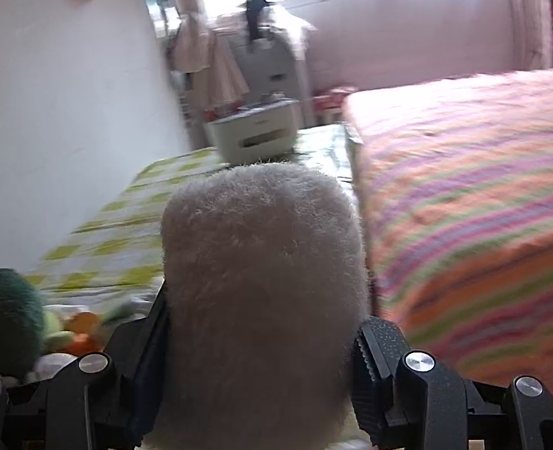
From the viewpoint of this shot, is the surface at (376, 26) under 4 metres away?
yes
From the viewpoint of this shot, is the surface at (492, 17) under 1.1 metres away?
no
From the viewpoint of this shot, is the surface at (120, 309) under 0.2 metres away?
no
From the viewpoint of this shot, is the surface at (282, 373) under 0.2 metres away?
yes
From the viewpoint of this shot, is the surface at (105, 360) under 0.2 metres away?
yes
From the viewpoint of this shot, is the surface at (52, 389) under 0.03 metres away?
no
